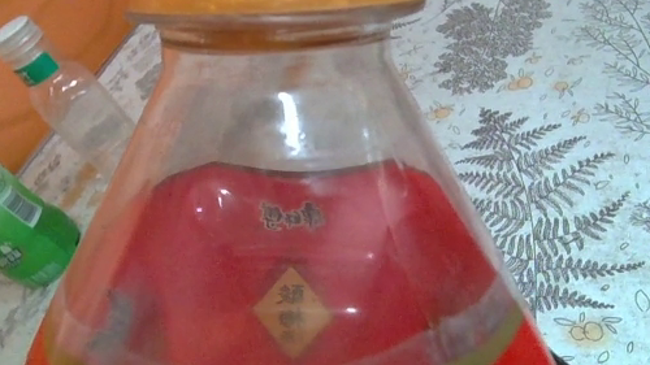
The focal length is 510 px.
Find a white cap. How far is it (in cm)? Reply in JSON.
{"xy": [16, 40], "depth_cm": 41.1}
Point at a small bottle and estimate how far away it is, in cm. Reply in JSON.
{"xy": [70, 99], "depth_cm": 44.6}
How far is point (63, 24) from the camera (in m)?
0.715
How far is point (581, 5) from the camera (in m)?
0.387
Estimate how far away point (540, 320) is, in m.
0.244
